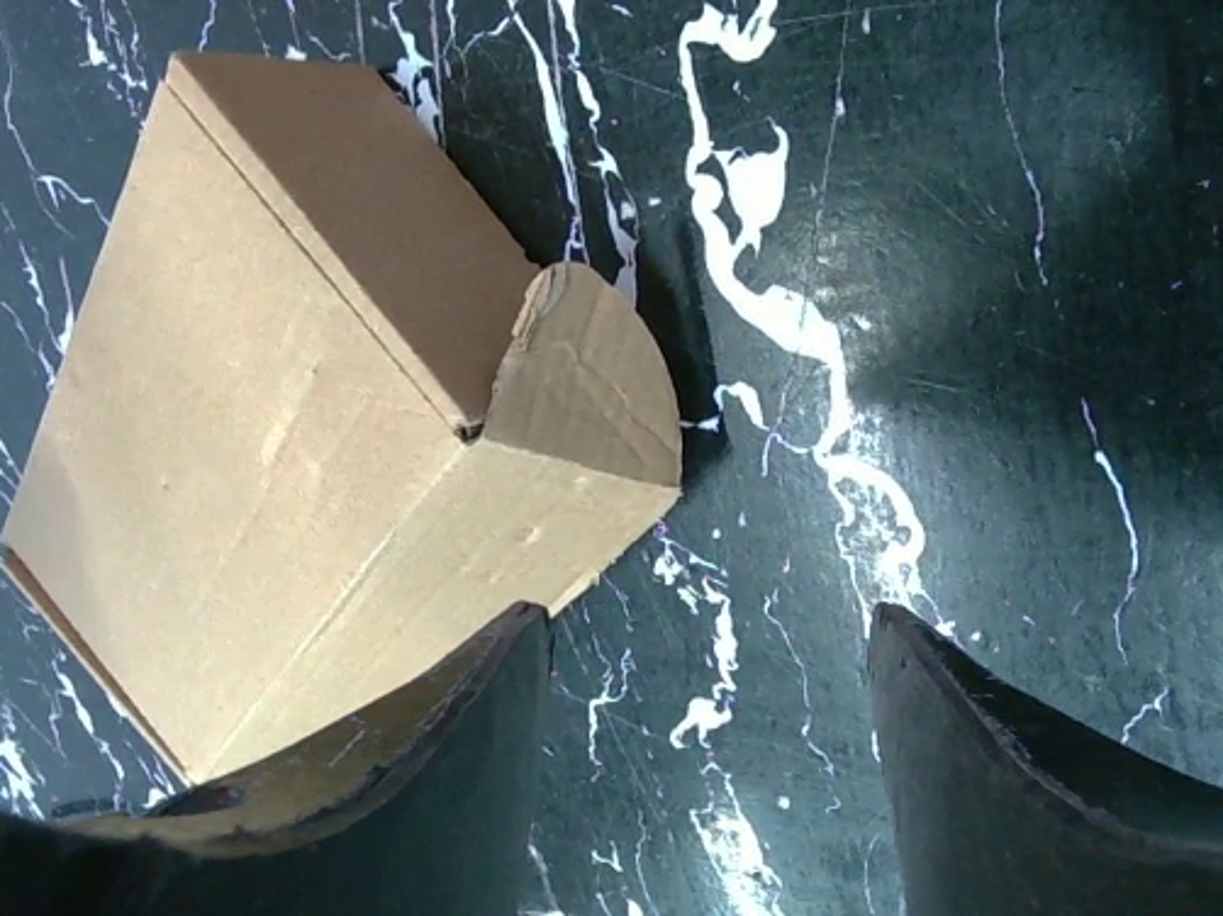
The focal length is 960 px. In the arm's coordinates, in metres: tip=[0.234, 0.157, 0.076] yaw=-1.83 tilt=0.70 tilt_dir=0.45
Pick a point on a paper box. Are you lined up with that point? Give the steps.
Paper box: pixel (342, 429)
Going straight down, the gripper lands at: (862, 507)
Offset right in the image ≈ -0.089 m
Offset up in the image ≈ 0.020 m
Image right, in the arm's axes = (cos(yaw), sin(yaw)) = (cos(-1.83), sin(-1.83)) = (-0.256, -0.967)
Image up, in the arm's axes = (-sin(yaw), cos(yaw)) = (0.967, -0.256)
Move = offset right × image right + offset up × image up = -0.089 × (-0.256, -0.967) + 0.020 × (0.967, -0.256) = (0.042, 0.081) m
Target = tip + move = (0.234, 0.157) + (0.042, 0.081) = (0.276, 0.238) m
Distance to move = √(0.042² + 0.081²) = 0.091 m
Lined up (within 0.02 m)? 0.091 ≥ 0.02, so no
